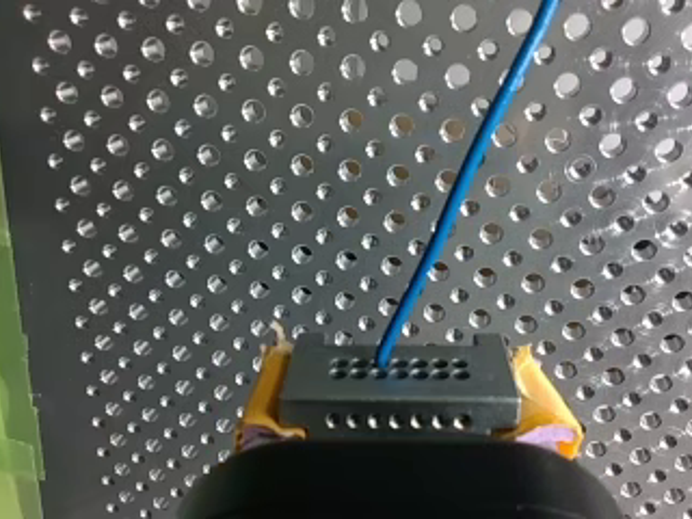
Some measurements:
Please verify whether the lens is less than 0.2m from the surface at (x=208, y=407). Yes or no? no
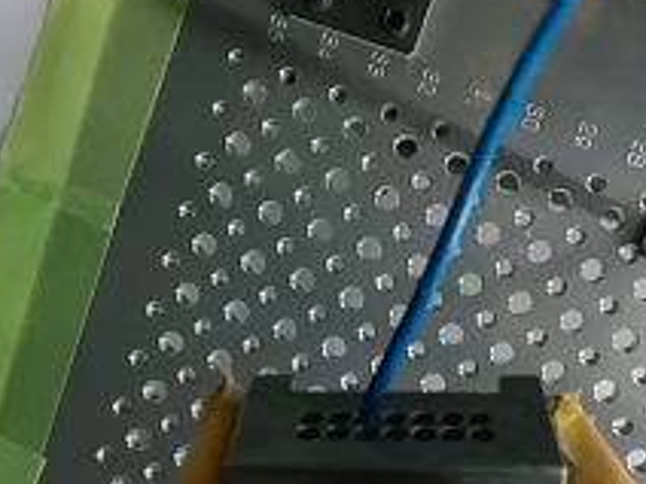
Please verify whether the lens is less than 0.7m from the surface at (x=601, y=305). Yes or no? yes
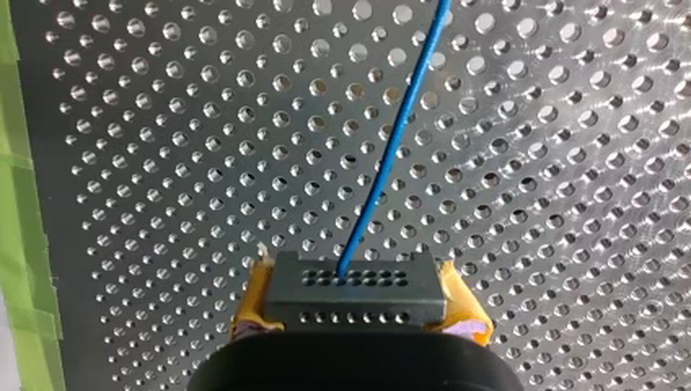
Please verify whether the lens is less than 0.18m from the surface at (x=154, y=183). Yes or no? no
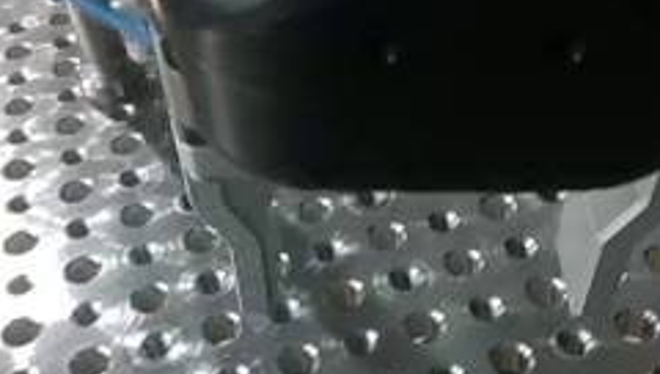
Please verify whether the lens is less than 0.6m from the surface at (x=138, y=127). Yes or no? yes
